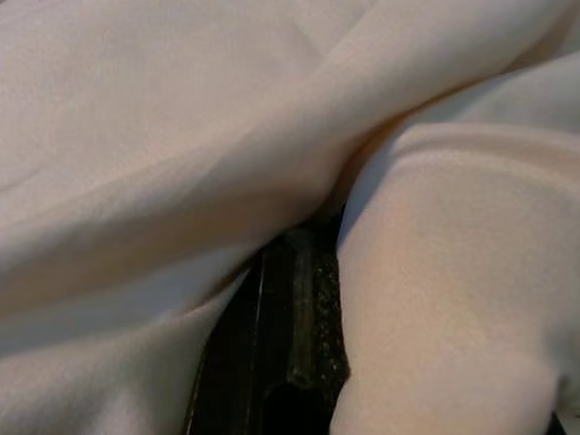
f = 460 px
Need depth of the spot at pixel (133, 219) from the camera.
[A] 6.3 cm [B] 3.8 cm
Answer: A
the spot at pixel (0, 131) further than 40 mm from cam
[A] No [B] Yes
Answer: B
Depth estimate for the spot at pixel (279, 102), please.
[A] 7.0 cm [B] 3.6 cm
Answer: A
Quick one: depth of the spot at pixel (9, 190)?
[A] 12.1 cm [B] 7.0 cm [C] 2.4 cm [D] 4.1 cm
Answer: B
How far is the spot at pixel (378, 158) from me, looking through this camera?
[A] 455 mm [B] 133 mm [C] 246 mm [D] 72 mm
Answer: D
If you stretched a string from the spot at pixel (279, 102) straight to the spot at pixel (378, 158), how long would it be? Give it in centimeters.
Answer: 1.8 cm.
